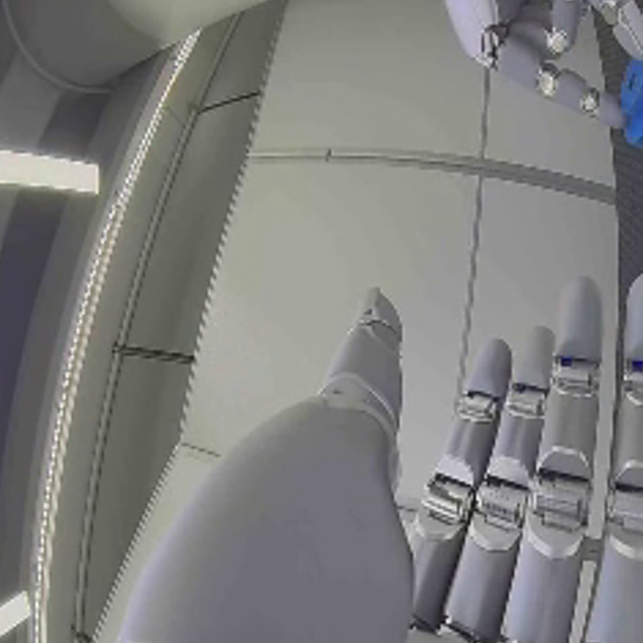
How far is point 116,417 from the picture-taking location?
1.802 metres

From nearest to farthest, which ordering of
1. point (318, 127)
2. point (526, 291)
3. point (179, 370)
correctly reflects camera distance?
point (526, 291)
point (318, 127)
point (179, 370)

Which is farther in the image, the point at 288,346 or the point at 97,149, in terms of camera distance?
the point at 97,149

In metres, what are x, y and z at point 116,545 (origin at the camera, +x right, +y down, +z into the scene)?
(-1.118, 0.888, 1.658)

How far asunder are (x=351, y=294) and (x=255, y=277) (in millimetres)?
328

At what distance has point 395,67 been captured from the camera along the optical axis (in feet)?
3.920

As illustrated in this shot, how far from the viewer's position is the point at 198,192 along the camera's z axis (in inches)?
74.39

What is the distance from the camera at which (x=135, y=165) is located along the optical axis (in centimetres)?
184.6

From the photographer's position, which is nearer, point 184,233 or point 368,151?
point 368,151

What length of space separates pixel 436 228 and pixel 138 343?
1540 mm

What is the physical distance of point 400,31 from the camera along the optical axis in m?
1.220

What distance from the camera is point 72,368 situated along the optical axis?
1.658 metres

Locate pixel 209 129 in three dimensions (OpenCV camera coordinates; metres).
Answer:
(-0.623, -0.859, 1.971)

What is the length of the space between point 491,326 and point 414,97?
2.176 feet

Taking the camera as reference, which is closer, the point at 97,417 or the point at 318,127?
the point at 318,127

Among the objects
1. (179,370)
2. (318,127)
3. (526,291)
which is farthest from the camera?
(179,370)

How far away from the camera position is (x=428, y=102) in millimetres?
1130

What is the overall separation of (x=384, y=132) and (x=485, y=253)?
0.452m

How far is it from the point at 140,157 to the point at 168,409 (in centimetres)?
108.2

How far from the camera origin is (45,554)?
4.890 feet

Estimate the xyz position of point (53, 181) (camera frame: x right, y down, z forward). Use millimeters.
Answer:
(-1137, -522, 1366)

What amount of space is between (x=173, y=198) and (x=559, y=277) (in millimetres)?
1841

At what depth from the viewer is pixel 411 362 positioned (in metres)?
0.981
